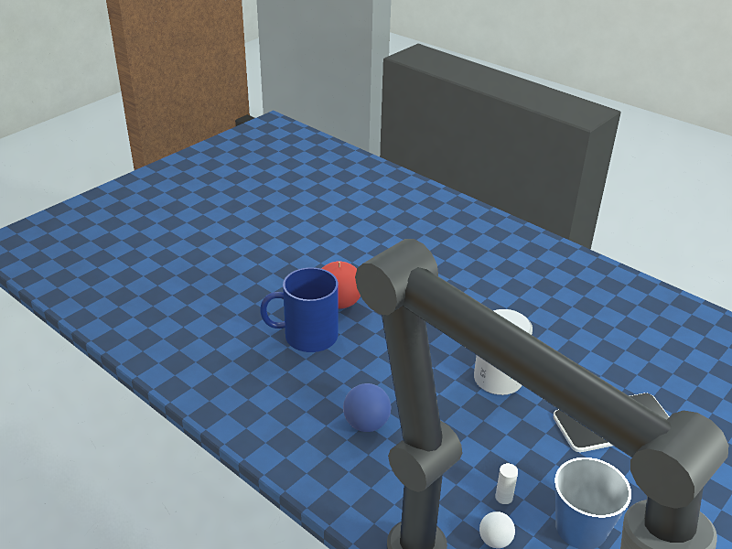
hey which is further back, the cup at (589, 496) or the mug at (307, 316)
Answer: mug
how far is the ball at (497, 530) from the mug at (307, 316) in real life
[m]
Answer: 0.43
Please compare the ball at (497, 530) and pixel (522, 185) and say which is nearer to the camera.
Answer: ball at (497, 530)
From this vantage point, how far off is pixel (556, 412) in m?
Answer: 1.20
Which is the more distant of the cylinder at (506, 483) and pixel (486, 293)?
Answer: pixel (486, 293)
